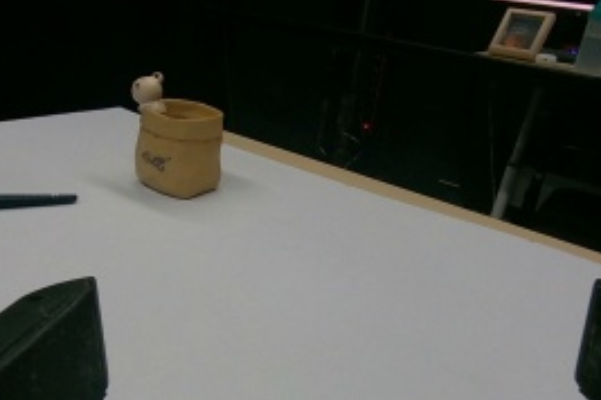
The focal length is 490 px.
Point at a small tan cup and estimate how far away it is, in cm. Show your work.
Location: (181, 131)
Endpoints: (136, 148), (219, 148)
Size in the image = 219 - 136 = 83 px
Actual size ~ 7.9 cm
Distance = focal length * actual size / size in the image = 490 * 7.9 / 83 = 46.6 cm
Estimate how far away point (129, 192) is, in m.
0.466
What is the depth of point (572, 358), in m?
0.314
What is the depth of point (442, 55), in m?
1.102
